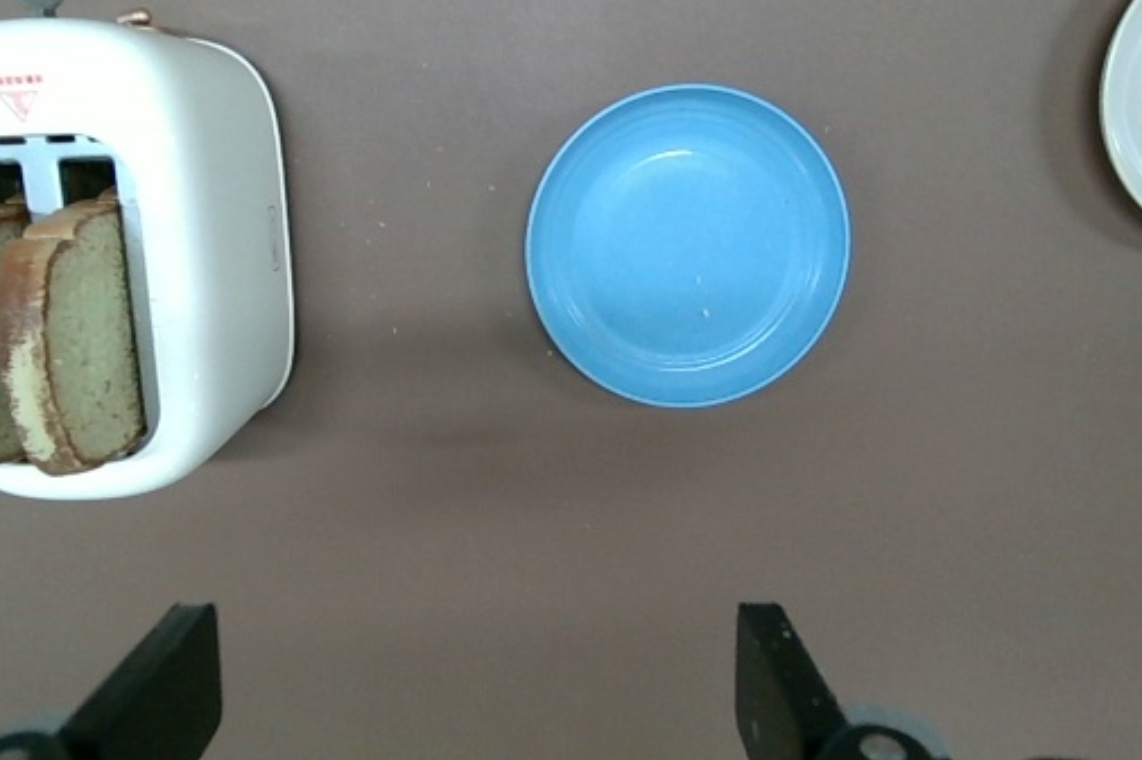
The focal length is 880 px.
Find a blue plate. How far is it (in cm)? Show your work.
Location: (688, 245)
Endpoints: (688, 84), (688, 406)
Size in pixels = 406 − 84 = 322 px
Real size ≈ 19.9 cm
Depth = focal length × real size / size in pixels = 880 × 19.9 / 322 = 54.4 cm
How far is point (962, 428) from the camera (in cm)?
58.3
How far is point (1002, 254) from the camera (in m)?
0.56
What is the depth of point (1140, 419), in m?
0.58
